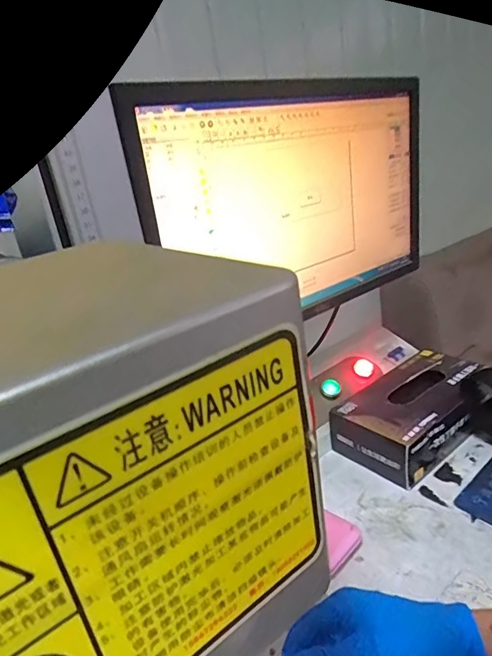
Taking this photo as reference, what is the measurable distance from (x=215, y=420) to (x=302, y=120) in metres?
0.469

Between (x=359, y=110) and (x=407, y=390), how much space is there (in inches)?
13.89

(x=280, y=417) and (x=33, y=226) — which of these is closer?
(x=280, y=417)

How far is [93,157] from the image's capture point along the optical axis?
0.333 m

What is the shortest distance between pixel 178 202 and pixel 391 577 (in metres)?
0.410

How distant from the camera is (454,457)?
0.578m

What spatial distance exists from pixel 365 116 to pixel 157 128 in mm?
271

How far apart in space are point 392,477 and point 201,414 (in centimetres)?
52.9

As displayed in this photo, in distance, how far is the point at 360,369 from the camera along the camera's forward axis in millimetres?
709

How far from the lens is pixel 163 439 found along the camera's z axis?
0.085 meters

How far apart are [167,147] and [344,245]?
0.888ft

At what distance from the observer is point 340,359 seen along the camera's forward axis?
0.719 metres

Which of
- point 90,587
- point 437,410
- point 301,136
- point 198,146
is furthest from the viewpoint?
point 437,410

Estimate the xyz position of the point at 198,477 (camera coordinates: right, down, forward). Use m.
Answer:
(-0.010, 0.030, 0.092)

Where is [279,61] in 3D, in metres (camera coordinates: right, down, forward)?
(0.056, -0.450, 0.771)

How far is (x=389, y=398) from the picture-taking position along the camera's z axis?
1.967ft

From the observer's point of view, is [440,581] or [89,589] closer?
[89,589]

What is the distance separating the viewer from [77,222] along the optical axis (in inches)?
13.15

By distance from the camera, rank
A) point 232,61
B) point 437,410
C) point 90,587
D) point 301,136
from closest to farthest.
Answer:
point 90,587 → point 301,136 → point 437,410 → point 232,61

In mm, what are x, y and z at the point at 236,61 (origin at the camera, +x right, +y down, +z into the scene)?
(-15, -437, 748)

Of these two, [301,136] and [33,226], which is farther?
[301,136]

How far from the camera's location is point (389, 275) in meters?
0.637

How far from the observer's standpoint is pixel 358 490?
55.2 cm
